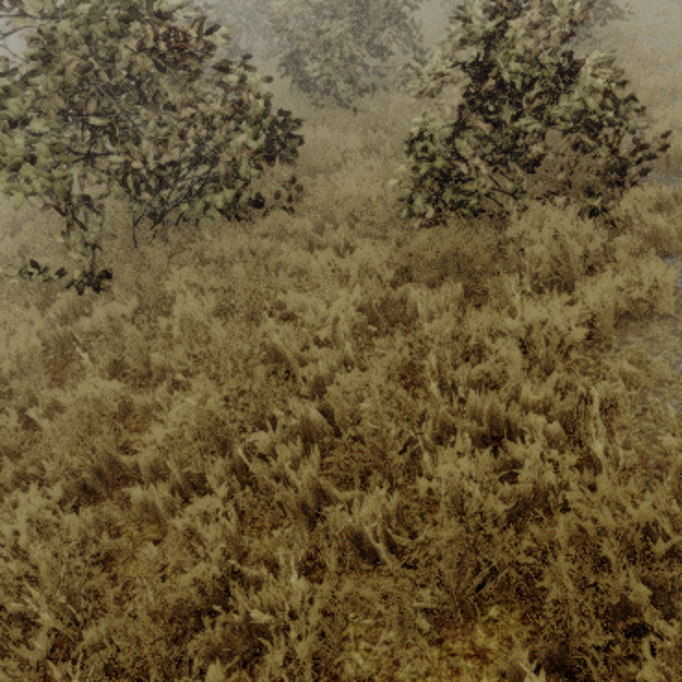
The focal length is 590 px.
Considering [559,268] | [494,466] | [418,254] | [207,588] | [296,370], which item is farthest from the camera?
[418,254]

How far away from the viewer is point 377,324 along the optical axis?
18.2 ft

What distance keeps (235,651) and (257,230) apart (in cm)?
478

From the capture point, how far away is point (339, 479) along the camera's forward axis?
416cm

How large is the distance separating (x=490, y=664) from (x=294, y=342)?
2.74 meters

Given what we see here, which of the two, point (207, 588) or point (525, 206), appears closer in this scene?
point (207, 588)

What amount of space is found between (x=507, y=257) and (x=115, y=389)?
147 inches

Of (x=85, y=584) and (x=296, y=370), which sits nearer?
(x=85, y=584)

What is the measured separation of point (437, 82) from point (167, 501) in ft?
14.8

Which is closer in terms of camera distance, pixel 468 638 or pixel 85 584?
pixel 468 638

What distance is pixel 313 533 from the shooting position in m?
3.68

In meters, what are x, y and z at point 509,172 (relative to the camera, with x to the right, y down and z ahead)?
(2.13, -2.14, 7.15)

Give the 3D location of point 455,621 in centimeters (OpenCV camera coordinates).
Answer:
(60, 141, 322)

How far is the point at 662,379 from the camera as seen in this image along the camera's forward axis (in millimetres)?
4127

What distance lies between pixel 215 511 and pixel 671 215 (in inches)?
182

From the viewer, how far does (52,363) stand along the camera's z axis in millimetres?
6185

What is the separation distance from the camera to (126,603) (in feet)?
12.3

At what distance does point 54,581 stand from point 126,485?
0.98m

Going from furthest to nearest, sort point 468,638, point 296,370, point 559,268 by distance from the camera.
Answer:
point 559,268 > point 296,370 > point 468,638

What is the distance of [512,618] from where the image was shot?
3.18 meters

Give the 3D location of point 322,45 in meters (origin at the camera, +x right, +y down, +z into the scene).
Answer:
(-0.34, -5.50, 10.35)

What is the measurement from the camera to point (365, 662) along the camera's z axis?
10.4ft

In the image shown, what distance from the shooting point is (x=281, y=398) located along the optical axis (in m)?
4.60
